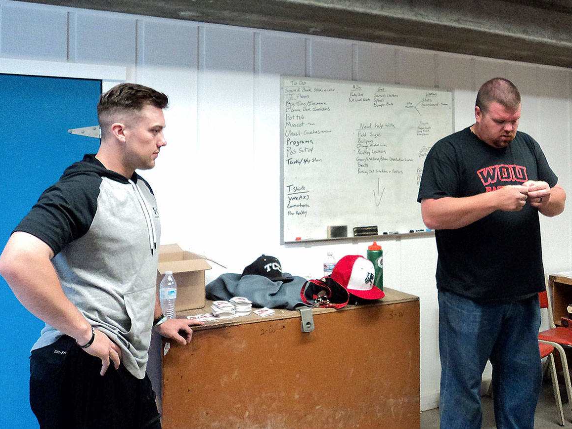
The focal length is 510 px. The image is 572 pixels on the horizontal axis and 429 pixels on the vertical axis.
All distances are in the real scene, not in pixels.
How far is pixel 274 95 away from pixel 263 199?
0.57 meters

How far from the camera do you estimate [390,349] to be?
2484 millimetres

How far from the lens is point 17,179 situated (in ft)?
7.61

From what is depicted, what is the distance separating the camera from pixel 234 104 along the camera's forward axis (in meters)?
2.71

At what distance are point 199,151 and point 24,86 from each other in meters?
0.84

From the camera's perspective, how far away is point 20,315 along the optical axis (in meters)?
2.34

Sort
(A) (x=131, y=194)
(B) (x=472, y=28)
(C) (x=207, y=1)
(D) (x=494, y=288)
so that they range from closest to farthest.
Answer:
1. (A) (x=131, y=194)
2. (D) (x=494, y=288)
3. (C) (x=207, y=1)
4. (B) (x=472, y=28)

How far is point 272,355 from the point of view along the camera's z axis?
2.22 meters

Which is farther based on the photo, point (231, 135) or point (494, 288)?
point (231, 135)

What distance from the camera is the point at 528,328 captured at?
6.57ft

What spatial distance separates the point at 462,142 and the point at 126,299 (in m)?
1.41

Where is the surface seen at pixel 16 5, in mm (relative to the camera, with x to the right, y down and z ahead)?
(-1194, -926, 2280)

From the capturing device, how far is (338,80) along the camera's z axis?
2.94 metres

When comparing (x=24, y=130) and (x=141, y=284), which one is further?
(x=24, y=130)

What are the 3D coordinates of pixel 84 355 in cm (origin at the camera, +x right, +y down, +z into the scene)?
(-55, 39, 141)

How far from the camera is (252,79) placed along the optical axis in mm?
2741

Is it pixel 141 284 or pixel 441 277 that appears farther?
pixel 441 277

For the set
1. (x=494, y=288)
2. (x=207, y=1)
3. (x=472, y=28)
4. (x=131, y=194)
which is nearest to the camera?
(x=131, y=194)

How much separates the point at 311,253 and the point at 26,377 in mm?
1535

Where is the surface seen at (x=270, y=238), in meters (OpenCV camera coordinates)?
(-0.09, 0.13, 2.81)

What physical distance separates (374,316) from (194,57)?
62.2 inches

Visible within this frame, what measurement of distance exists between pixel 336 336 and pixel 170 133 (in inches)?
50.8

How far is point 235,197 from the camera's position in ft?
8.98
